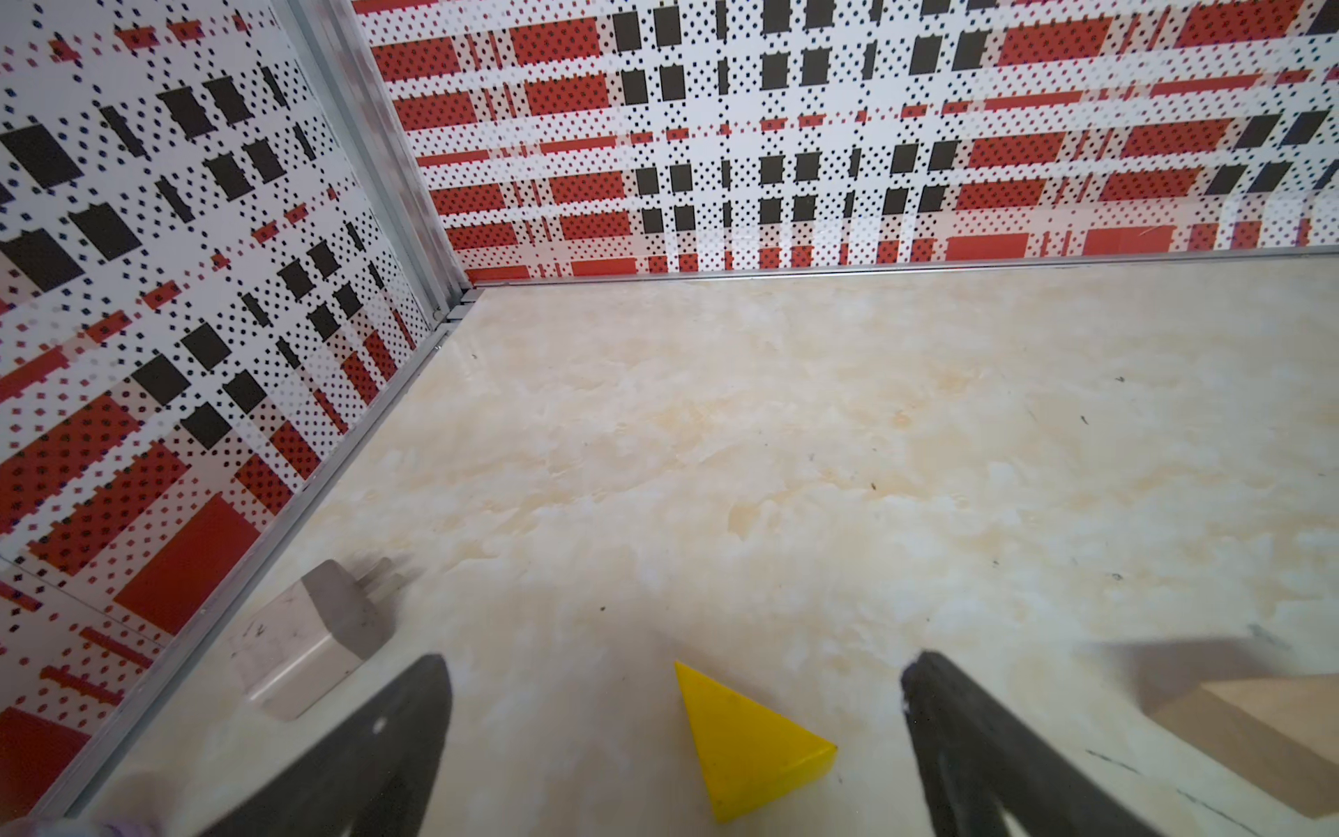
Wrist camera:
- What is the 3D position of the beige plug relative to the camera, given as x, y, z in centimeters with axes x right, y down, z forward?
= [-14.5, 8.3, 18.8]
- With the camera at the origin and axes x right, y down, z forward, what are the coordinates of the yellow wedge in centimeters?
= [2.5, 9.7, 14.2]
